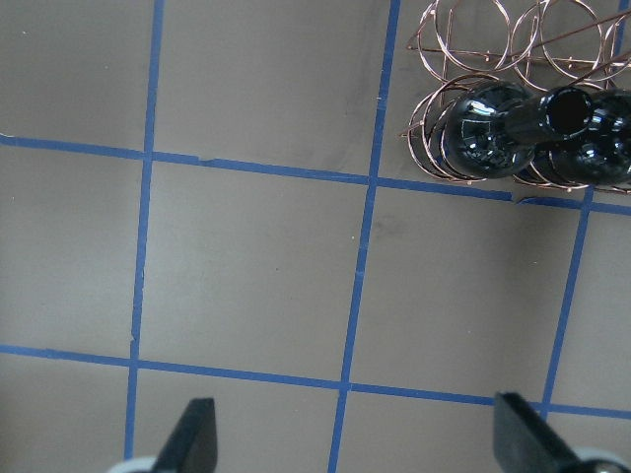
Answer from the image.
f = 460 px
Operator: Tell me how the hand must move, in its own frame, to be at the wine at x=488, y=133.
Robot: right by 10.6 cm, up by 11.5 cm, forward by 16.8 cm
